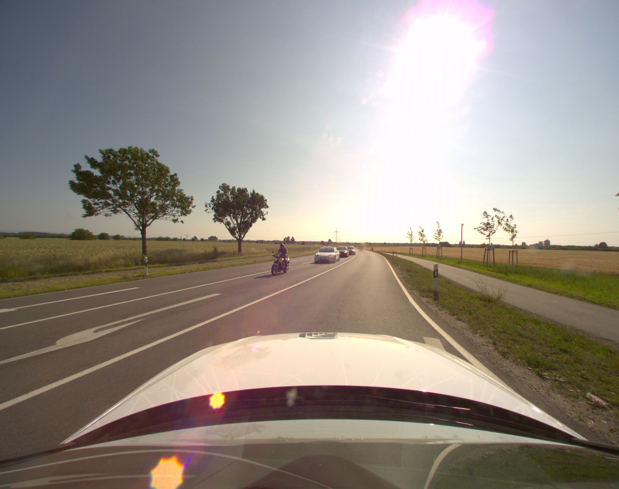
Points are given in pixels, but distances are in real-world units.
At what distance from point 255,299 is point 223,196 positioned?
1103 inches

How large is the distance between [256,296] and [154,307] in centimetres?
249

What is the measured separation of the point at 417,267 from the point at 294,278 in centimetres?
1092

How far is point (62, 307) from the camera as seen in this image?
5.94 metres

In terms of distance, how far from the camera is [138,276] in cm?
1175

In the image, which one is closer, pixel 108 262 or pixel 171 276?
pixel 171 276

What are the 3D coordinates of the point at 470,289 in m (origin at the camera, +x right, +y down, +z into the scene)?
(6.32, 1.75, 8.99)

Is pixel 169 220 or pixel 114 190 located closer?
pixel 114 190

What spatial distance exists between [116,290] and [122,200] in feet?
46.4

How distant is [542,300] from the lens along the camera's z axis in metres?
7.64

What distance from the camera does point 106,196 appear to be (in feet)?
58.2

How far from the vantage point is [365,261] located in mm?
22616

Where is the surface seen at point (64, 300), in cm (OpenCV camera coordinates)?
(-687, 156, 673)

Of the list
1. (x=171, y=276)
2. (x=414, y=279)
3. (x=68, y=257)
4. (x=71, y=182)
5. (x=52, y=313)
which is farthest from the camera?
(x=68, y=257)

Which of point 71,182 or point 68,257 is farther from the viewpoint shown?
point 68,257

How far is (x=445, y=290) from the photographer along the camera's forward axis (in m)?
7.99

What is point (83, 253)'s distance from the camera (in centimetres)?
2090

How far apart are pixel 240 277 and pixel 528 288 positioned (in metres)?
13.0

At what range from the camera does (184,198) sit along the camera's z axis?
2192 centimetres

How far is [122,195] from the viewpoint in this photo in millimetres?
21412

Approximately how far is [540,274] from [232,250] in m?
35.2

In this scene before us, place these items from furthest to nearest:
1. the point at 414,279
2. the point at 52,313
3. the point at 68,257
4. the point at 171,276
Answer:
the point at 68,257
the point at 171,276
the point at 414,279
the point at 52,313

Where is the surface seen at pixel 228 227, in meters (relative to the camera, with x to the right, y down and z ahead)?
(-11.25, -2.39, 32.80)
